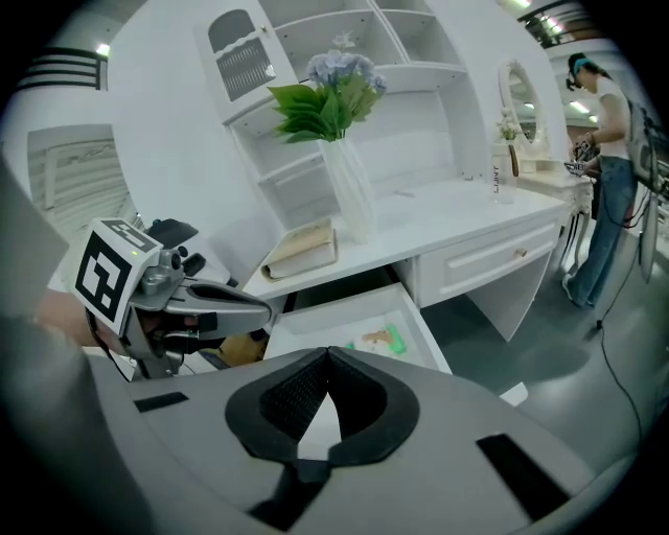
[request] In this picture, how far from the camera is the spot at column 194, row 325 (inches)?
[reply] I'd estimate 4.1 inches.
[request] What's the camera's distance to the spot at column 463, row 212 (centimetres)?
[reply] Somewhere near 30.9 centimetres.
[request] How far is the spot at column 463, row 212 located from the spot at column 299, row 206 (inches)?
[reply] Straight line: 27.8 inches.
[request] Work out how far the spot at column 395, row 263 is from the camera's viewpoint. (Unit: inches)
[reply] The camera is 16.9 inches from the spot at column 395, row 263.
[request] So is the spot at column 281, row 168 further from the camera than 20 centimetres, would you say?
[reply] yes
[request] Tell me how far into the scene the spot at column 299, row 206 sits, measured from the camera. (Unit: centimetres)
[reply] The spot at column 299, row 206 sits about 78.2 centimetres away.
